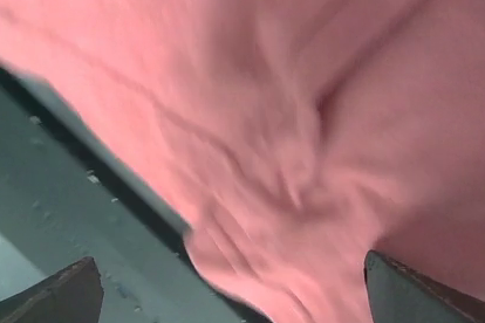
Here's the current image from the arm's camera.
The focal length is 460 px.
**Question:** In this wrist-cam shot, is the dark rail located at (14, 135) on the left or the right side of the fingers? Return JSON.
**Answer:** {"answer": "left"}

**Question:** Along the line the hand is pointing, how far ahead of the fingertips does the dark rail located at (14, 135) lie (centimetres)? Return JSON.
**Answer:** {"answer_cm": 9.4}

